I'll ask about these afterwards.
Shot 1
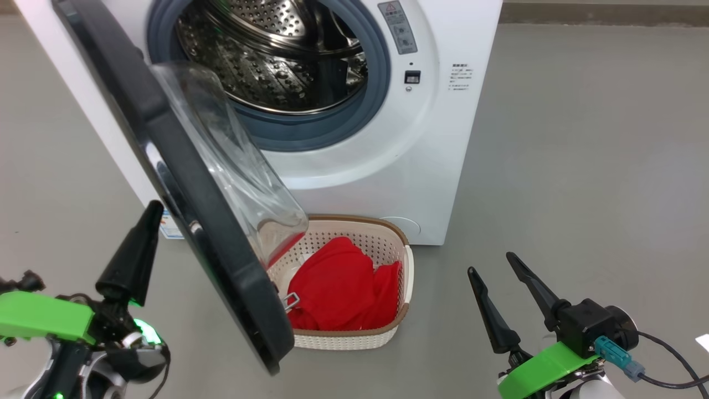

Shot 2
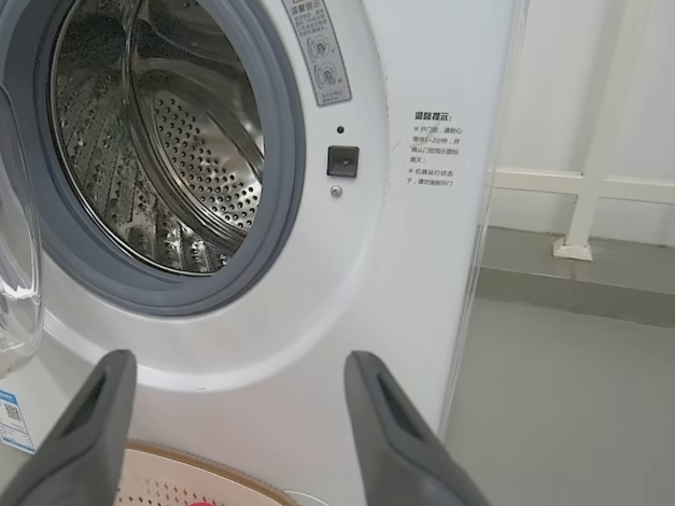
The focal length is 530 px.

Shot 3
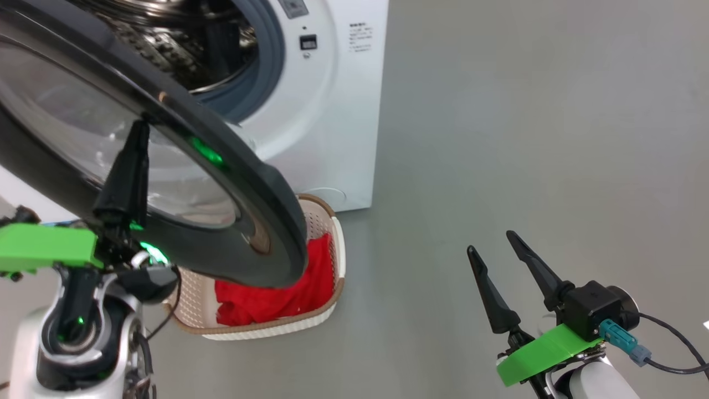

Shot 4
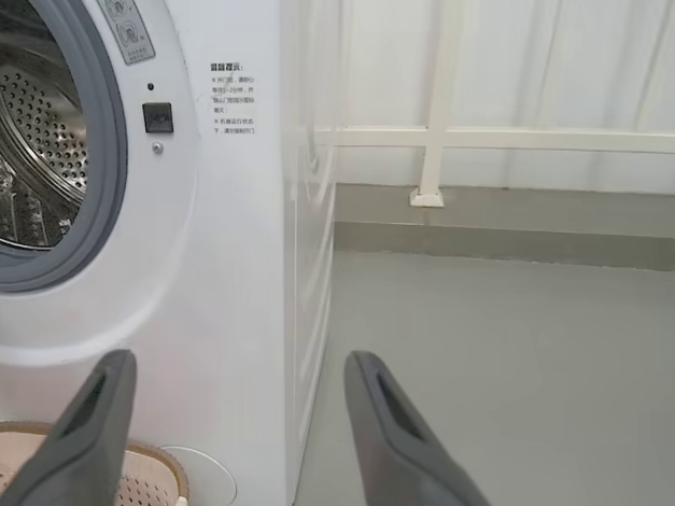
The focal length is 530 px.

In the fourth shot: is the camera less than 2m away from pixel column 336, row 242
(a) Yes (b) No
a
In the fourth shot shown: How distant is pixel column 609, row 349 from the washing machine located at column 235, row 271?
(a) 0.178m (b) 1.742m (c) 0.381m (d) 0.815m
d
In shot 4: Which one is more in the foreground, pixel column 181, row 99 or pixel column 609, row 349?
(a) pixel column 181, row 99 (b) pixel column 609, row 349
a
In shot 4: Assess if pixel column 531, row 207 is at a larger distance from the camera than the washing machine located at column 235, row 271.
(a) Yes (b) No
a
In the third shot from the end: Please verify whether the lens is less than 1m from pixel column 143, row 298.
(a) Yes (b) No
a
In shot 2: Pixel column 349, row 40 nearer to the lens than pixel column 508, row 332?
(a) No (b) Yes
b
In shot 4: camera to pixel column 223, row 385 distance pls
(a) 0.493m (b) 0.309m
a
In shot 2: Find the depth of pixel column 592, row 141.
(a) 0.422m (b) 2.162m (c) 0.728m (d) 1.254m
d
